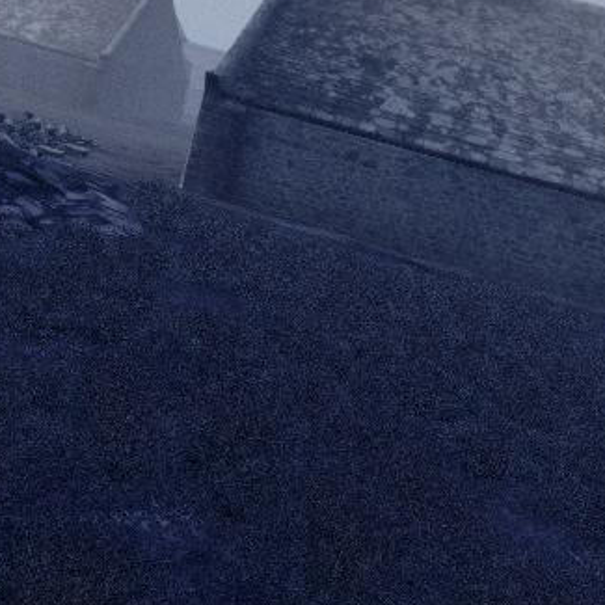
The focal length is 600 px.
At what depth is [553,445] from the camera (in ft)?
20.6

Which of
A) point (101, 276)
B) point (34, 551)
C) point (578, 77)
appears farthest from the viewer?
point (578, 77)

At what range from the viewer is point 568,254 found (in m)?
15.8

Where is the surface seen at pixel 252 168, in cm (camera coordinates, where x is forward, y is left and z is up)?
(1634, 140, 380)

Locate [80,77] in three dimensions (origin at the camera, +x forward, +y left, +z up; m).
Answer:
(32.31, 12.43, 12.73)

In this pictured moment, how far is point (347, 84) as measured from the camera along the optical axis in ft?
53.6

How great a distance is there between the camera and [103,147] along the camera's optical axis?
798 inches

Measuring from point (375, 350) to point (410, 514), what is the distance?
315cm

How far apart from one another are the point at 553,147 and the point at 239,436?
570 inches

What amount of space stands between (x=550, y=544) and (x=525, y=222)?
1212cm

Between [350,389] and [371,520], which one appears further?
[350,389]

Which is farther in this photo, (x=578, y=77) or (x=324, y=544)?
(x=578, y=77)

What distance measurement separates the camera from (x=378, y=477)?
431cm

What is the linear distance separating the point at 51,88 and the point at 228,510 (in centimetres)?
3450

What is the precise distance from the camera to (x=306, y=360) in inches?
262

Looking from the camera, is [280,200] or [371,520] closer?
[371,520]

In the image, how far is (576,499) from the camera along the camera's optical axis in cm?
545

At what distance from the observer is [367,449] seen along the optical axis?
469 centimetres

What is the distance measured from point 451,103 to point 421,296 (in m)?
8.53

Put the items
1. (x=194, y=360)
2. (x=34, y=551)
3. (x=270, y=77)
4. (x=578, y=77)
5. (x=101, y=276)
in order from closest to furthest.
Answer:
(x=34, y=551) < (x=194, y=360) < (x=101, y=276) < (x=270, y=77) < (x=578, y=77)

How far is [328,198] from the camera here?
16.3 meters

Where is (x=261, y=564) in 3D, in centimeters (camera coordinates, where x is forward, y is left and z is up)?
(370, 24, -152)

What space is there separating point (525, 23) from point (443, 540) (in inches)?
763
